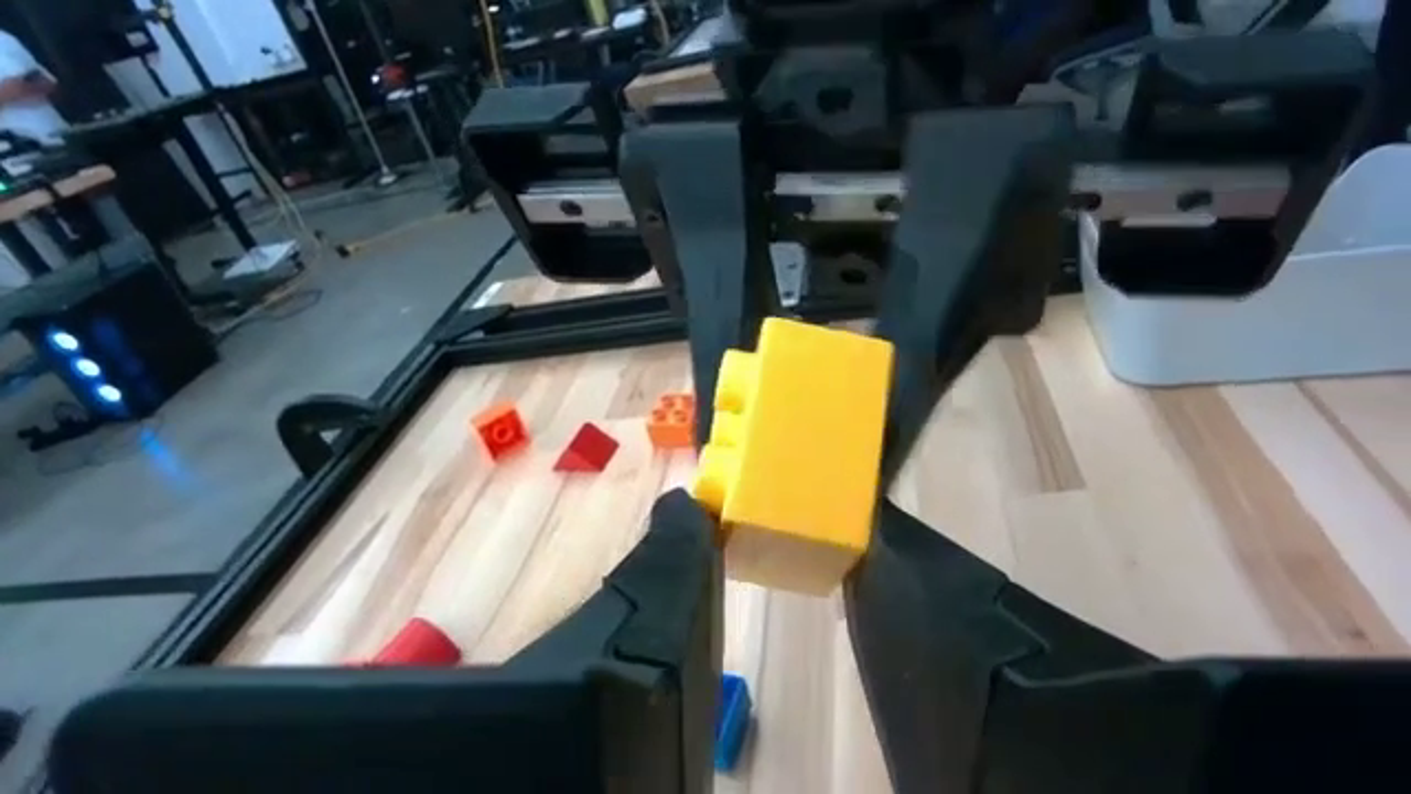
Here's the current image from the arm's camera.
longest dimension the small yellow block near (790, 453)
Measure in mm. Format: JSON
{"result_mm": 38}

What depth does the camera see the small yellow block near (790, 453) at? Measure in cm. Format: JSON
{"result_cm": 9.5}

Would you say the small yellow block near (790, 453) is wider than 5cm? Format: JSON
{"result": false}

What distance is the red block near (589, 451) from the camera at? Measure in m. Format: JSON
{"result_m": 0.490}

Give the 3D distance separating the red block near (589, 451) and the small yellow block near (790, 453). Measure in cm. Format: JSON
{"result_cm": 40.7}

